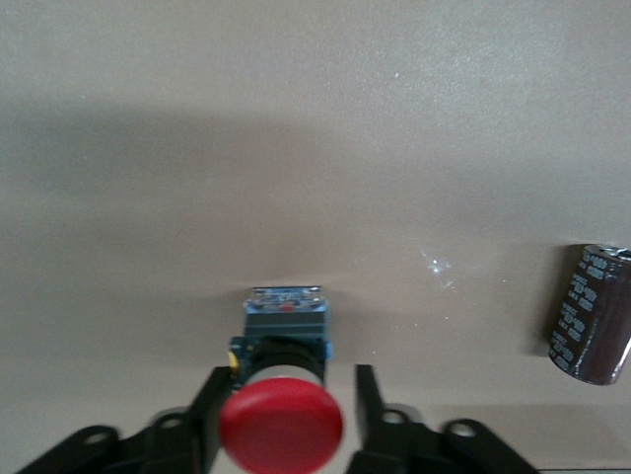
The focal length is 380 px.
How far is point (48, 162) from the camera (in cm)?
15.6
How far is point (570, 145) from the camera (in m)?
0.167
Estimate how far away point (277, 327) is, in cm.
15.5
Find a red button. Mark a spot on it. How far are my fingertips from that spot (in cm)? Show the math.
Where the fingertips would meet: at (294, 385), depth ≈ 16.4 cm
Red button: at (281, 425), depth ≈ 11.5 cm
Forward = object depth - fingertip depth = 11.5 - 16.4 = -4.9 cm
Right of the fingertips ≈ -0.1 cm
Down from the fingertips ≈ -0.7 cm
Distance = sqrt(forward^2 + right^2 + down^2) = sqrt((-4.9)^2 + (-0.1)^2 + (-0.7)^2) = 5.0 cm
